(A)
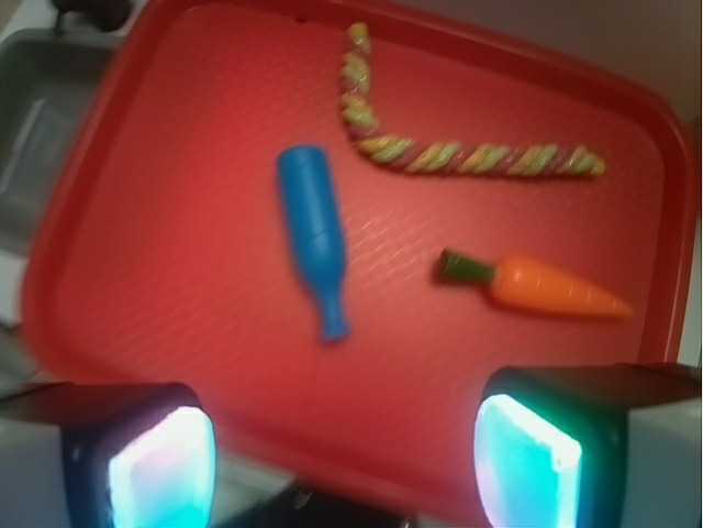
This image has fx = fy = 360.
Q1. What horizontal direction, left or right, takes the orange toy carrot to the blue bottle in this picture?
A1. left

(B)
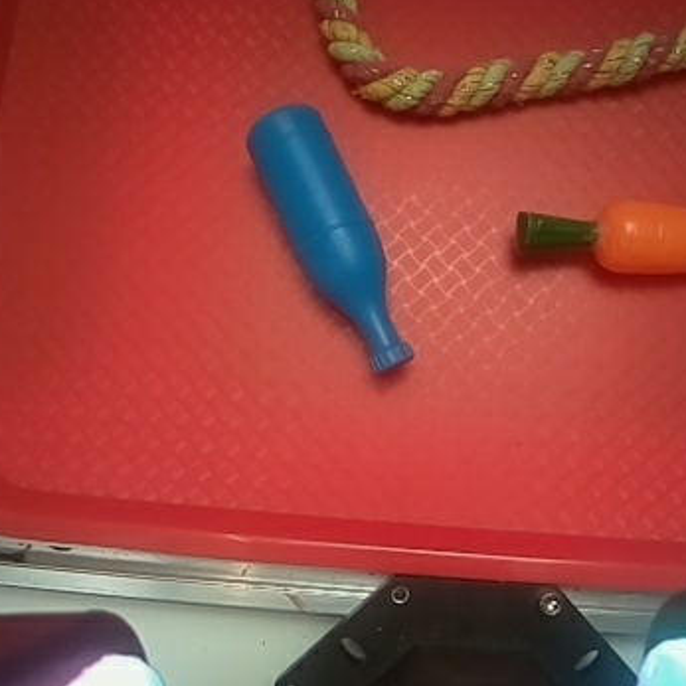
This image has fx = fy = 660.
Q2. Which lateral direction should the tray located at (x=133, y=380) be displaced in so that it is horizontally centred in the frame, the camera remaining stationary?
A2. right

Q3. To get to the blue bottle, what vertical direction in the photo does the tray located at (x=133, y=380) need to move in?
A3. up

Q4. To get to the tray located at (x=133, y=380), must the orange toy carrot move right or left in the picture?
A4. left

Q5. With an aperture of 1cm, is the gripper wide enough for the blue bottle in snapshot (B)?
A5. nope

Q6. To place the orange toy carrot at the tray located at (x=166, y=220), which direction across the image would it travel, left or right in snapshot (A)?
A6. left

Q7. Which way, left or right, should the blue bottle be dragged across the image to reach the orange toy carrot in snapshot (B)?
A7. right

